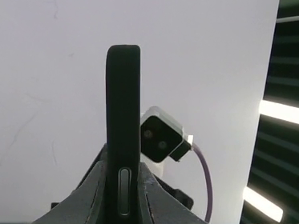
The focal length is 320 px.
**Question:** Find the depth of the phone at x=123, y=109.
**Answer:** About 108 mm

**Question:** I want to know how far the spot at x=255, y=42 is from the camera.
**Answer:** About 933 mm

**Question:** Camera-wise, the spot at x=229, y=38 or the spot at x=5, y=71, which is closer?
**Answer:** The spot at x=5, y=71

**Question:** does the spot at x=261, y=177 exceed 1200 mm in distance from the camera
**Answer:** Yep

**Question:** distance from camera to the spot at x=230, y=76?
**Answer:** About 924 mm

